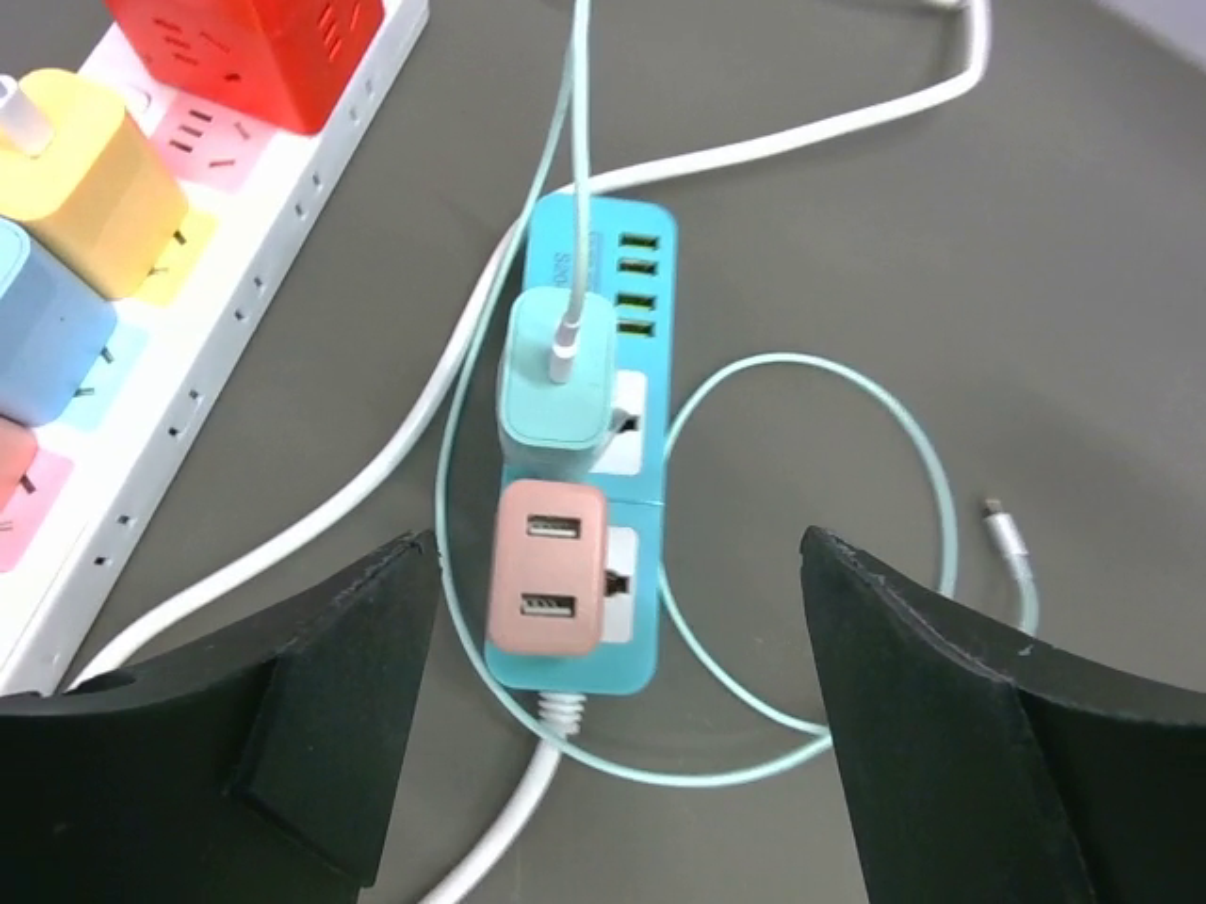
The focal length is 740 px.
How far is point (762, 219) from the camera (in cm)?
28.6
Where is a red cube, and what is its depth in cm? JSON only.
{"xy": [255, 57], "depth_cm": 20.9}
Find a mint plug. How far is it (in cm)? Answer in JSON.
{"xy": [556, 366], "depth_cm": 17.7}
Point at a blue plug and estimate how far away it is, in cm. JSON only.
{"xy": [38, 330], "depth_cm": 18.7}
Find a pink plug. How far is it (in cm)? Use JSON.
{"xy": [547, 565], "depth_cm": 16.8}
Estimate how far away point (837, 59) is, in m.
0.311
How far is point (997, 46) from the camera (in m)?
0.324
